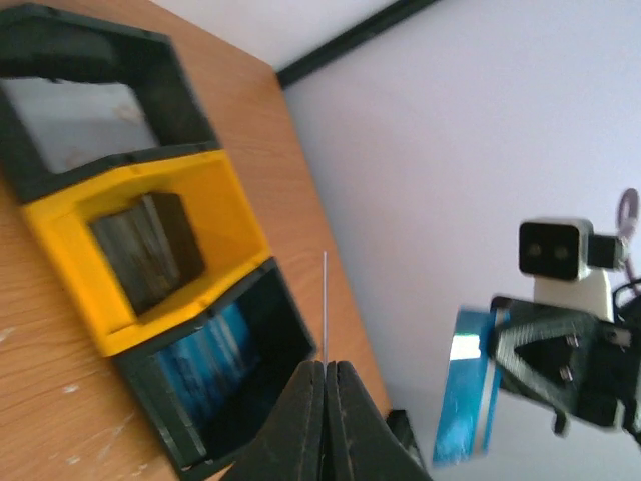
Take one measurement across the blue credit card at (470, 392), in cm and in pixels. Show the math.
Real size ≈ 8.2 cm
Opposite edges: (459, 462), (484, 311)
Size in the image = sqrt((484 - 459)^2 + (462 - 311)^2) = 153 px
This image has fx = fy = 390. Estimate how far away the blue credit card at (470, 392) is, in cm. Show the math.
Distance from the camera = focal length * real size / size in the image = 390 * 8.2 / 153 = 20.9 cm
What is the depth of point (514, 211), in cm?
67.5
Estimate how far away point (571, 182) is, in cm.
63.6
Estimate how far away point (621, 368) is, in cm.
23.9
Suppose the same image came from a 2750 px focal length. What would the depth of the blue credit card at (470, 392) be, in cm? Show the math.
Distance from the camera = focal length * real size / size in the image = 2750 * 8.2 / 153 = 147.4 cm
